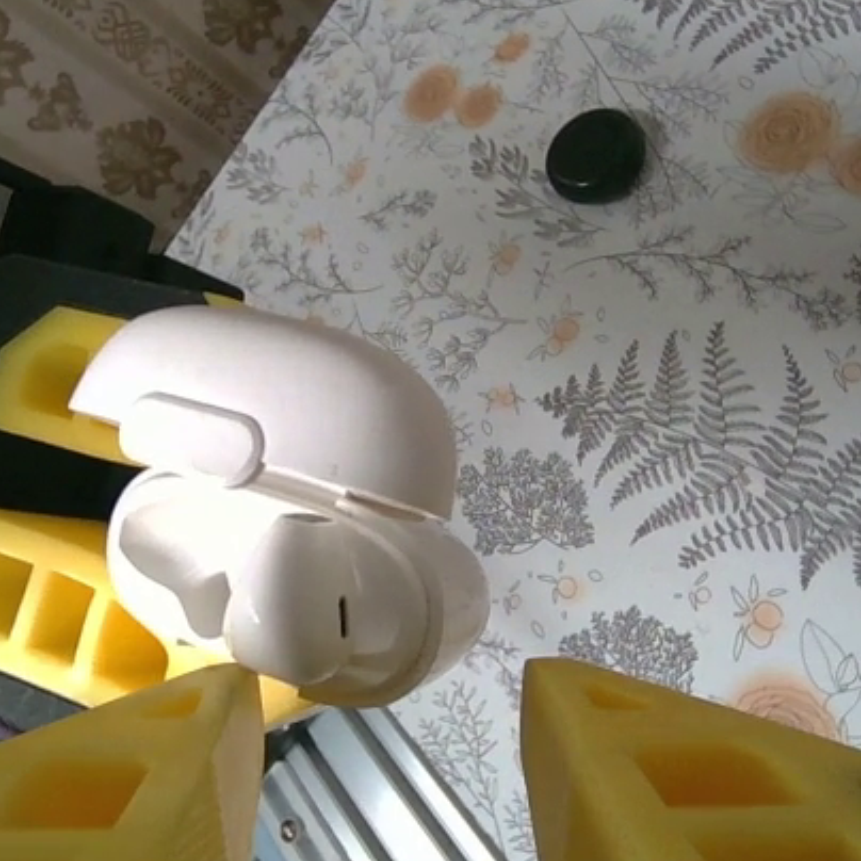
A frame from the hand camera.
**Question:** If the robot was trying to centre the lid @ (x=231, y=393), did its aim overshoot to the left?
**Answer:** No.

**Question:** Scrolling through this picture from its upper end, which of the lid @ (x=231, y=393) or the earbud @ (x=286, y=621) do you come across first?
**Answer:** The lid.

**Question:** With x increasing rightward, is the step dx from the lid @ (x=231, y=393) to the image centre positive?
**Answer:** Yes.

**Question:** Using the usual image convention with the origin at the top-left corner, which has a greater row index: the lid @ (x=231, y=393) or the earbud @ (x=286, y=621)?
**Answer:** The earbud.

